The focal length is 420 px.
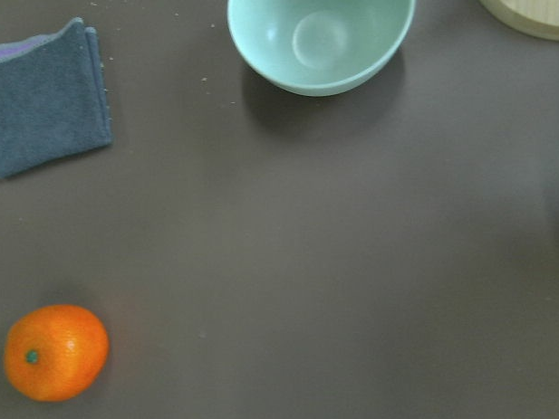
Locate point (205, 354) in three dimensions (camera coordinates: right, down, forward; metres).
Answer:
(-0.060, 0.117, 0.337)

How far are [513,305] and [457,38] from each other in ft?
0.69

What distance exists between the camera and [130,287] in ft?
1.18

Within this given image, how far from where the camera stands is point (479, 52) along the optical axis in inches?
12.91

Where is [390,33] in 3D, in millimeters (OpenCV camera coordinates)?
(81, -128, 305)

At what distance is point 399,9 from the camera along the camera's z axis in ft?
0.97

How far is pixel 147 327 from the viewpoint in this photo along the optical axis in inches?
13.80

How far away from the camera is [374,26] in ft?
1.07

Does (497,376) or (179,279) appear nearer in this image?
(497,376)

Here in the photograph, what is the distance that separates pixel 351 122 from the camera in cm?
34.0

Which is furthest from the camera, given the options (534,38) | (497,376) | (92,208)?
(92,208)

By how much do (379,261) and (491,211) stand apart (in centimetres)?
9.0

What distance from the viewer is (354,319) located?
31.8 centimetres

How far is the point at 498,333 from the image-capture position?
0.30m

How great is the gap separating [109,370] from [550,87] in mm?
417

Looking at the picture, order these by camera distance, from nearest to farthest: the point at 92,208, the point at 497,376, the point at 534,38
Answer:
the point at 497,376, the point at 534,38, the point at 92,208

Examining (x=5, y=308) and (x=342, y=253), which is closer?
(x=342, y=253)

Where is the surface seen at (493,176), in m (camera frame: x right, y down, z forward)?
(0.160, -0.025, 0.313)

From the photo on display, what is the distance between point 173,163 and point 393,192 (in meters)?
0.19

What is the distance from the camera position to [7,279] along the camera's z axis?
1.259 ft

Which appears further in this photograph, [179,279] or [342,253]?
[179,279]

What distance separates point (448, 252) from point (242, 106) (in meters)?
0.21

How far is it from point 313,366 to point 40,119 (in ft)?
1.07
